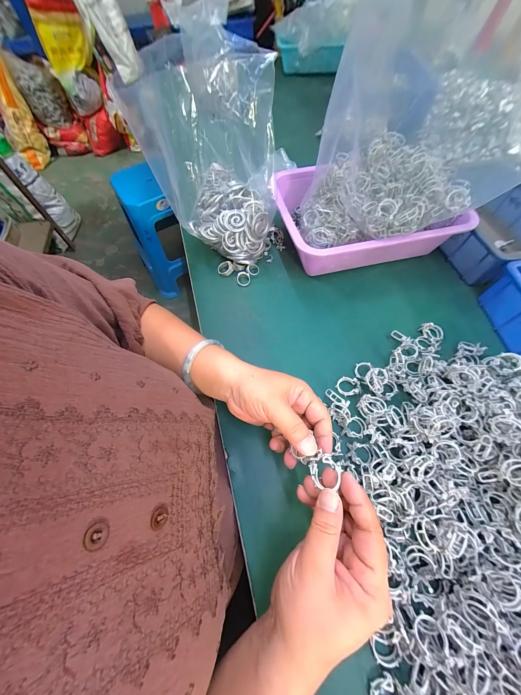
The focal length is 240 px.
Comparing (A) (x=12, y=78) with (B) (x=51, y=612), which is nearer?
(B) (x=51, y=612)

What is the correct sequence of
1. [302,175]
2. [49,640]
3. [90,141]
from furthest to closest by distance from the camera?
[90,141], [302,175], [49,640]

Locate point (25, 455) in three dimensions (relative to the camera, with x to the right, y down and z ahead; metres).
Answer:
(-0.126, 0.058, 0.126)

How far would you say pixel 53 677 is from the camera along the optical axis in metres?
0.10

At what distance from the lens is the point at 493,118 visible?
1.803 feet

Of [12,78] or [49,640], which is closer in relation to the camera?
[49,640]

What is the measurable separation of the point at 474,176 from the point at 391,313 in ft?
1.52

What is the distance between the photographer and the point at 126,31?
4.231 feet

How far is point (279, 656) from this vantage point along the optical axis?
0.15 meters

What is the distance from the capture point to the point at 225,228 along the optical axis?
0.39m

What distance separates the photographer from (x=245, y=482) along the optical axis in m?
0.28

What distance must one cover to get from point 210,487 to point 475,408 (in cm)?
30.5

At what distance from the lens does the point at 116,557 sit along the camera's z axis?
13.7 cm

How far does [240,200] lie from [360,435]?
1.368ft

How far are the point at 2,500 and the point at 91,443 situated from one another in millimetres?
41

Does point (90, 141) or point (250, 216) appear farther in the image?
point (90, 141)

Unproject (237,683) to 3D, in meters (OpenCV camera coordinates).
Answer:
(-0.016, 0.232, 0.163)

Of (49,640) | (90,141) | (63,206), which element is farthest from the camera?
(90,141)

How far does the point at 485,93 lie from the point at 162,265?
4.002ft

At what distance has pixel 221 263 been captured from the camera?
0.43 meters

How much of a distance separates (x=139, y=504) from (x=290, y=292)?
0.35 m

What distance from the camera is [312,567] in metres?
0.16

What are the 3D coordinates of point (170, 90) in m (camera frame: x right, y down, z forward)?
(-0.106, -0.304, 0.279)
